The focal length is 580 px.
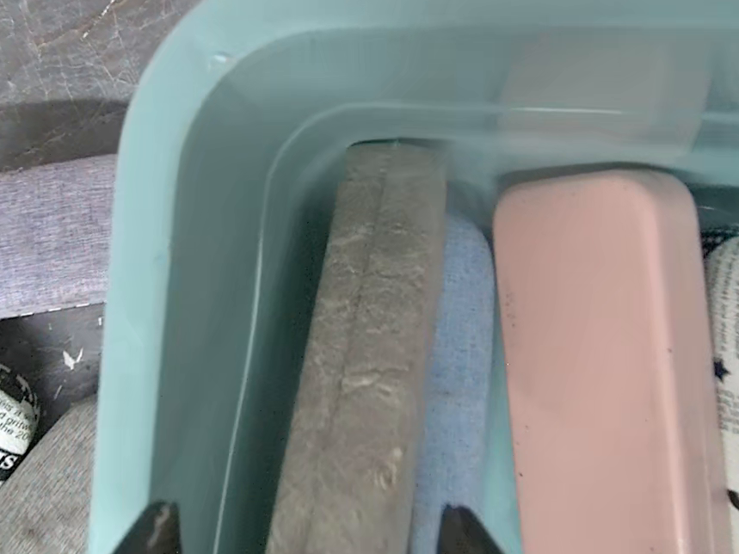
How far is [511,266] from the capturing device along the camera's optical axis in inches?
9.25

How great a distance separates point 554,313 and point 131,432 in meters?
0.161

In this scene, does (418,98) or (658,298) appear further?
(658,298)

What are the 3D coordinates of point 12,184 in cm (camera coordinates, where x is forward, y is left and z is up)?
(24.0, 15.9, 3.8)

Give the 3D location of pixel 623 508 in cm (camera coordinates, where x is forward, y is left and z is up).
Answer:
(21.5, -8.4, -7.1)

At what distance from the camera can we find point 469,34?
0.099 meters

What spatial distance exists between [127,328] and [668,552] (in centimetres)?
18.4

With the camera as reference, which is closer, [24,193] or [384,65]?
[384,65]

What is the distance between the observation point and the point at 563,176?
21.5 centimetres

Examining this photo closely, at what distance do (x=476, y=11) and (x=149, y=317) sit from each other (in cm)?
7.8

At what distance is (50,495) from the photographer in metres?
0.267

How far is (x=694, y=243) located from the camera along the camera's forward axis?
20.2 cm

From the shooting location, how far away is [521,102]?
0.138 metres

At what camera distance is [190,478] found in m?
0.127

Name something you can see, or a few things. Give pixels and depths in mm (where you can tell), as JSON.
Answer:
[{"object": "pink case", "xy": [611, 401], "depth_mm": 213}, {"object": "grey-brown case", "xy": [360, 401]}]

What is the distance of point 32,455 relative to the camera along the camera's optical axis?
0.272 m

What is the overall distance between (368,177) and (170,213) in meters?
0.070

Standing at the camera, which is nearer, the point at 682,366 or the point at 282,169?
the point at 282,169
